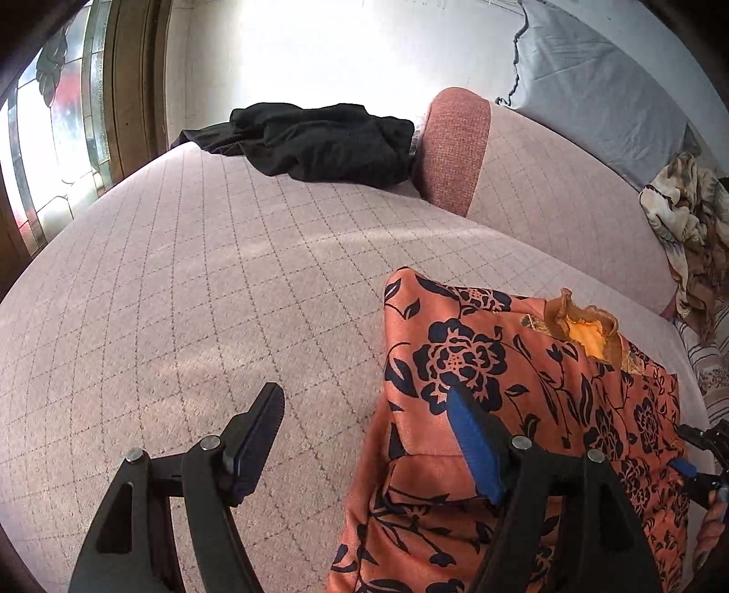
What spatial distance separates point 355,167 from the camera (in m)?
0.339

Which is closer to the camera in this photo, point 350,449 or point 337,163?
point 350,449

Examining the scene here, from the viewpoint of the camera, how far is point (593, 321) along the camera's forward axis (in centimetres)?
26.4

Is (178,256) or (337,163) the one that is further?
(337,163)

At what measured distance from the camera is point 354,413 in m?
0.167

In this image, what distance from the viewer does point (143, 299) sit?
18.7 cm

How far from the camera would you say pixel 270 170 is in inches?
13.60

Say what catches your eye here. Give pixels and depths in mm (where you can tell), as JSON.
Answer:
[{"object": "pink quilted sofa seat", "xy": [205, 283], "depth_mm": 213}, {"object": "crumpled black garment", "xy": [310, 142], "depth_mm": 323}, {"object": "stained-glass window", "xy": [55, 137]}, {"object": "grey cloth", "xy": [602, 87]}, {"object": "salmon cushion", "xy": [451, 151], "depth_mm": 388}, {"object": "patterned beige cloth", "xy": [688, 237]}]

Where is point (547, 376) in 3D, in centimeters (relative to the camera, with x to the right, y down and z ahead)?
(14.8, 5.1, 18.6)

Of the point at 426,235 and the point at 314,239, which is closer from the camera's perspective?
the point at 314,239

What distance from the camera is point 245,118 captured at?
37.7 centimetres

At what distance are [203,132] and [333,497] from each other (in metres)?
0.647

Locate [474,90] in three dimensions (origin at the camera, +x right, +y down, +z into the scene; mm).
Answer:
(273, -546, 484)

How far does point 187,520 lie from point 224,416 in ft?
0.235

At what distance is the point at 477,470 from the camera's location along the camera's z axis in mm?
73

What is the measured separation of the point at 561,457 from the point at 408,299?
157 mm

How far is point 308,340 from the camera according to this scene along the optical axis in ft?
0.647

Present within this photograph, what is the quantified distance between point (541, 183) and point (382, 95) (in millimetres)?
463
